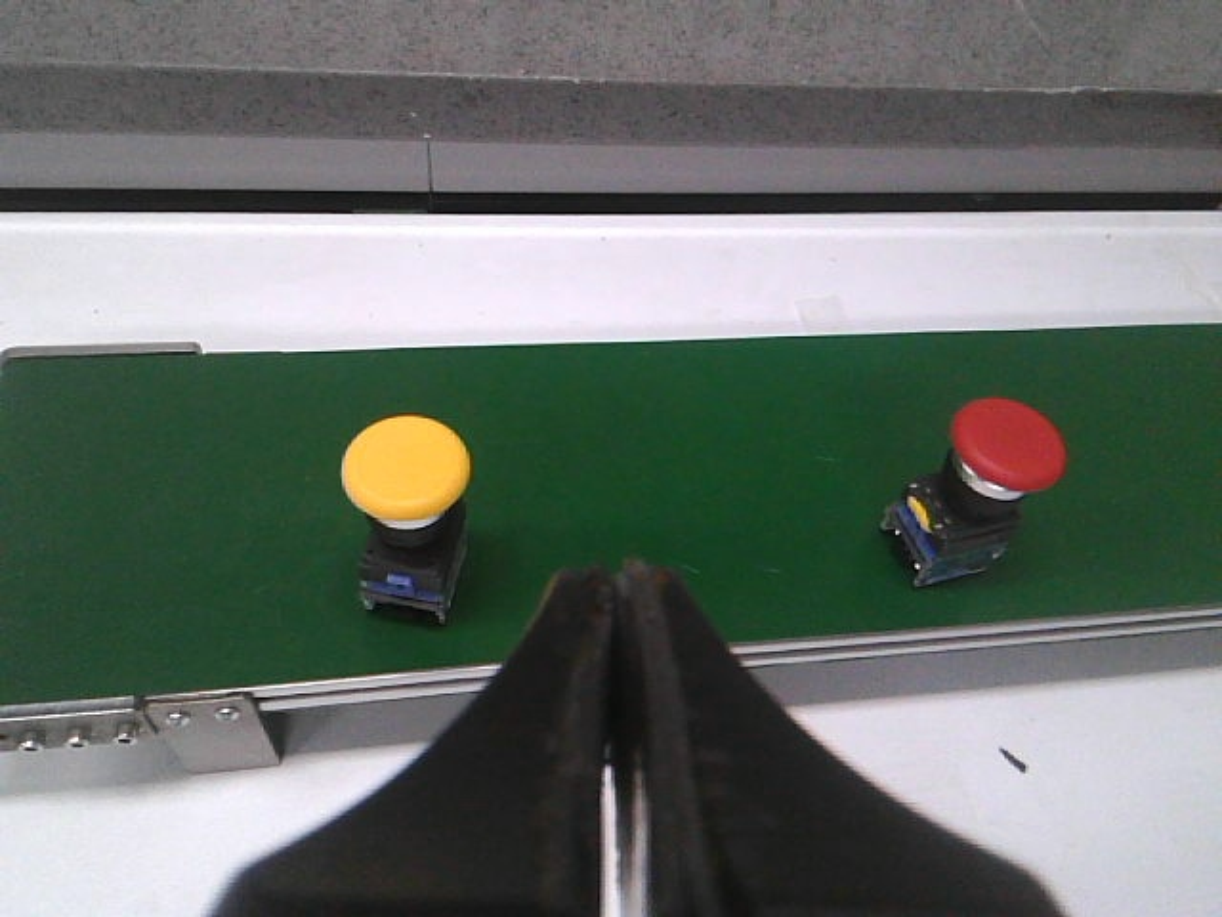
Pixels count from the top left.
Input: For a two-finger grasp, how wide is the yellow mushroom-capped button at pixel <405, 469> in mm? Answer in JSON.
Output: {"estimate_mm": 39}
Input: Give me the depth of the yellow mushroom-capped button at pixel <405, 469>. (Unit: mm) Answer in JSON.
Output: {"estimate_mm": 289}
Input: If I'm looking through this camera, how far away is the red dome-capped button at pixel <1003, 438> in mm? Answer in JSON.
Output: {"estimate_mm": 327}
